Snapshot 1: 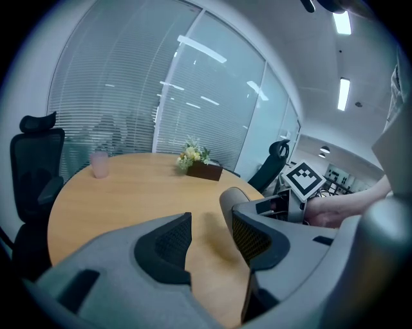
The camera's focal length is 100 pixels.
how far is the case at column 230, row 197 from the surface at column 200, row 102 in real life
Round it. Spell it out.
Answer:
Eighty-seven centimetres.
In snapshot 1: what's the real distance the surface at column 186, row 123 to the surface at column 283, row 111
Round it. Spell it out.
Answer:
Two hundred eight centimetres.
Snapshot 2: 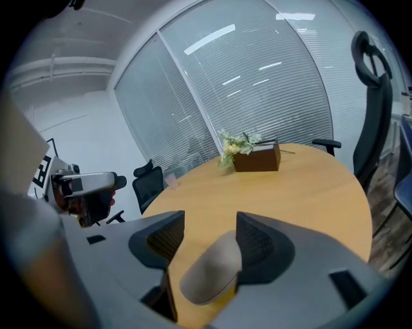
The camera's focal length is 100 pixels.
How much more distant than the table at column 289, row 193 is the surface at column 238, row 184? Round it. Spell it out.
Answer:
Sixteen centimetres.
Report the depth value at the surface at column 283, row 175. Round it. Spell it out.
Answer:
Twenty-nine centimetres.
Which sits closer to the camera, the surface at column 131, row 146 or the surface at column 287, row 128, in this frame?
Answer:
The surface at column 287, row 128.
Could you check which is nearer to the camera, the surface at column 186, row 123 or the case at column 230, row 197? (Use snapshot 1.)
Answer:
The case at column 230, row 197.
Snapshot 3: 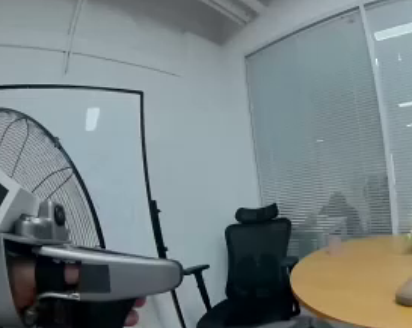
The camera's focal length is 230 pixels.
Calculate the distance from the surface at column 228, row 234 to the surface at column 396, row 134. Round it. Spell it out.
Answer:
One hundred thirty-seven centimetres.
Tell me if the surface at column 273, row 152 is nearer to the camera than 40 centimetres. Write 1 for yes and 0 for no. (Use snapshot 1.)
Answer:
0
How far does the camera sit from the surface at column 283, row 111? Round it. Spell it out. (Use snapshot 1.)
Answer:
One hundred fifty-eight centimetres.
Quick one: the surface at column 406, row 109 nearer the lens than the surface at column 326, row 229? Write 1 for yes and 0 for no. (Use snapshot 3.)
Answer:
1
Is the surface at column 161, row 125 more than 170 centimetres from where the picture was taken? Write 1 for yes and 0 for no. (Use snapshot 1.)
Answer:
0
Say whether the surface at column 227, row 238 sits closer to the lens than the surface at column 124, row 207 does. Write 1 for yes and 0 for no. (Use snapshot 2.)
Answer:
1
